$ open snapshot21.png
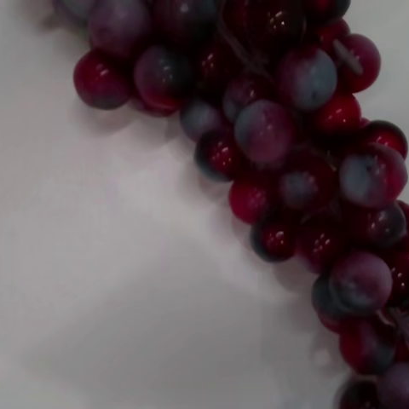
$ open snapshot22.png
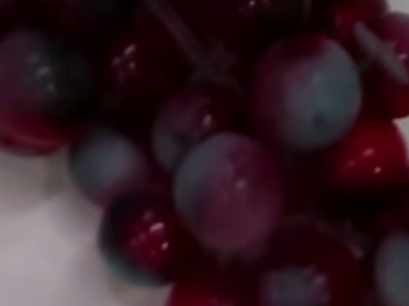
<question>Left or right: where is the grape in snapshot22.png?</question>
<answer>Right.</answer>
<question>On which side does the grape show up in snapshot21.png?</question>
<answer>Right.</answer>
